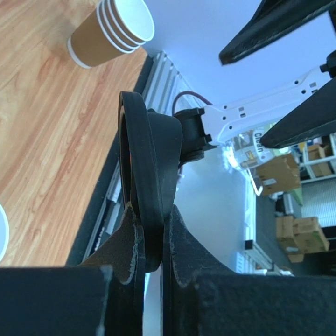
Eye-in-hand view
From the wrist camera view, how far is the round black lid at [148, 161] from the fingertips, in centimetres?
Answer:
About 4.3 cm
